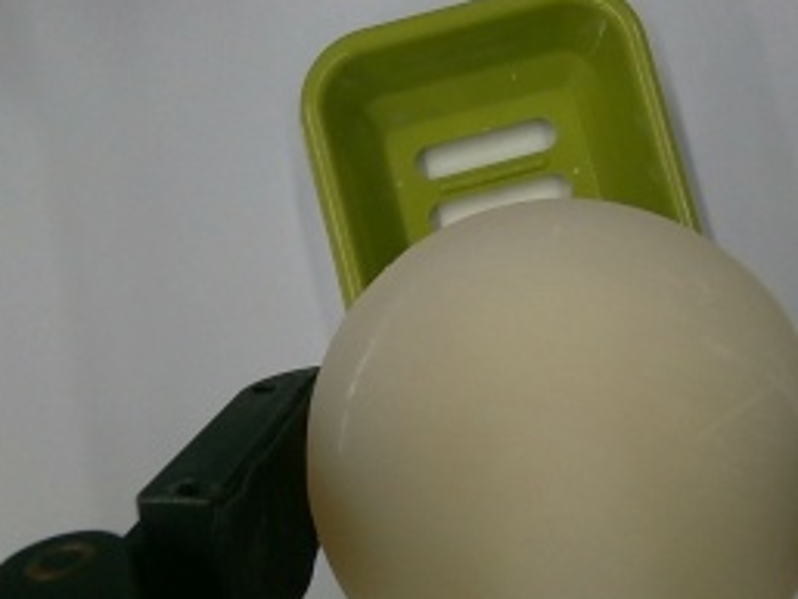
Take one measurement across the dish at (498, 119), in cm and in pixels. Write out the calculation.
Actual size: about 9.2 cm
Edges: (314, 169), (661, 99)
Size in the image = sqrt((661 - 314)^2 + (169 - 99)^2) = 354 px
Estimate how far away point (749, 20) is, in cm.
21.2
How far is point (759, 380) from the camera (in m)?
0.08
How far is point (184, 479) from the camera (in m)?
0.07
